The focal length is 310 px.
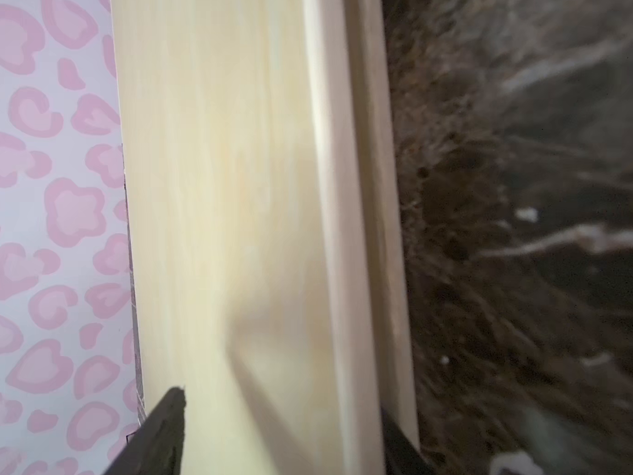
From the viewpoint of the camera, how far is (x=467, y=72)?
3.20 inches

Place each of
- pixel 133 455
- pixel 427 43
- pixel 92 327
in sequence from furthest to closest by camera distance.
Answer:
pixel 92 327 > pixel 427 43 > pixel 133 455

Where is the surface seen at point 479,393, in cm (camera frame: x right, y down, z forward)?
(4.0, 3.7, 8.7)

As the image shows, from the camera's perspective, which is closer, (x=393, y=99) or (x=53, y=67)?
(x=393, y=99)

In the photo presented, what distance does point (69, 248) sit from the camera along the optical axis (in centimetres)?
38.6

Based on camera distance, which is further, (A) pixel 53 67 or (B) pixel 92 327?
(B) pixel 92 327

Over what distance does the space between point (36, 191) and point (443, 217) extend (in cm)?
48.5

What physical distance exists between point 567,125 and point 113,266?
514mm

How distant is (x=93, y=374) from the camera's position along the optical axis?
43.0 cm

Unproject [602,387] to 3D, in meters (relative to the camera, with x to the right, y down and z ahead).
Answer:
(0.055, 0.027, 0.071)

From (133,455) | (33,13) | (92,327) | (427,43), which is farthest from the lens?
(92,327)

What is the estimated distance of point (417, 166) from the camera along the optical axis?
92 millimetres

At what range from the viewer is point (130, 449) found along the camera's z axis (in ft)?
0.210

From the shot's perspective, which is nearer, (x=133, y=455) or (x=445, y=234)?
(x=133, y=455)

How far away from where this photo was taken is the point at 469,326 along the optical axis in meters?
0.087

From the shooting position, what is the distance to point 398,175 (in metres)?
0.095

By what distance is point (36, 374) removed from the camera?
1.239ft

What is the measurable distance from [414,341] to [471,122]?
0.058 metres

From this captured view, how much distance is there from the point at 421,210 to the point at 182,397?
85 millimetres

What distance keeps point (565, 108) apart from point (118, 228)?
1.649 feet

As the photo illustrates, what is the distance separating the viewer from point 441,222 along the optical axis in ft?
0.292

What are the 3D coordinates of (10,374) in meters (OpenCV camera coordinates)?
(-0.413, 0.173, 0.357)

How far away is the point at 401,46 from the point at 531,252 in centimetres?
6.0
